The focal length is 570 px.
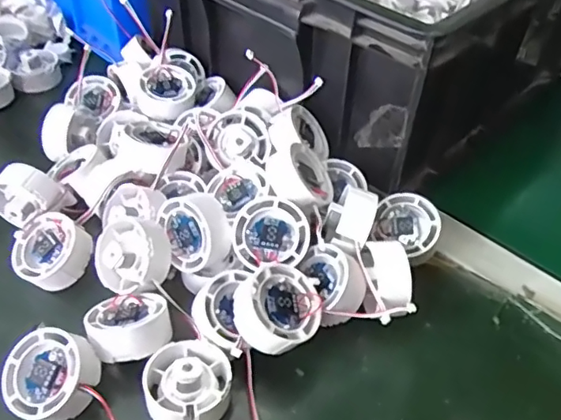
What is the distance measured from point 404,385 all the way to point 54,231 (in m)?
0.28

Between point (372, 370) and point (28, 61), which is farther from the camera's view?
point (28, 61)

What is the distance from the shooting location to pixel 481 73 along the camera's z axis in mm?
520

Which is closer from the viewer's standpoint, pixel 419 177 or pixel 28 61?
pixel 419 177

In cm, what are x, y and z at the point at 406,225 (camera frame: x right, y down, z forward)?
(9.9, 1.2, 44.8)

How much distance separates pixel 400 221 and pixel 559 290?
0.13 m

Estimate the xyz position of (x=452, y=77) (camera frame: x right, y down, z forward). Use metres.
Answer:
(0.140, -0.108, 0.463)

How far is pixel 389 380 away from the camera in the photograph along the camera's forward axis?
0.38 m

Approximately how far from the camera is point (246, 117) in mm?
486

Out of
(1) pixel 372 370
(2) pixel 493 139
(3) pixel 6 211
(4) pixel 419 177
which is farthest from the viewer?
(2) pixel 493 139

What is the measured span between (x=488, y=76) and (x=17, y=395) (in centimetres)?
47.2

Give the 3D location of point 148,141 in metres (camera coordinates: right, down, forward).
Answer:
(-0.107, -0.056, 0.460)

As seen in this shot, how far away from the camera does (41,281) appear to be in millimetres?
408

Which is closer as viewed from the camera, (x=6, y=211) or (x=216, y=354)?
(x=216, y=354)

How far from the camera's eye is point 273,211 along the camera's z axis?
40.1 cm

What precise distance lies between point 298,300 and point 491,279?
0.17 meters

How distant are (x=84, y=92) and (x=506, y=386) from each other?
1.477 ft

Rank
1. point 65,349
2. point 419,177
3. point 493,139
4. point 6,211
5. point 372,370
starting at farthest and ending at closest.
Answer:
point 493,139
point 419,177
point 6,211
point 372,370
point 65,349

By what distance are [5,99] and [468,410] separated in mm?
524

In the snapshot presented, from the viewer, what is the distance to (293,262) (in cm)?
40.2

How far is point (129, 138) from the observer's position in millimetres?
444

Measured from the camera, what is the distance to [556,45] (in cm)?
61.7

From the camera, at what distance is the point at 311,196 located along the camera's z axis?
16.44 inches
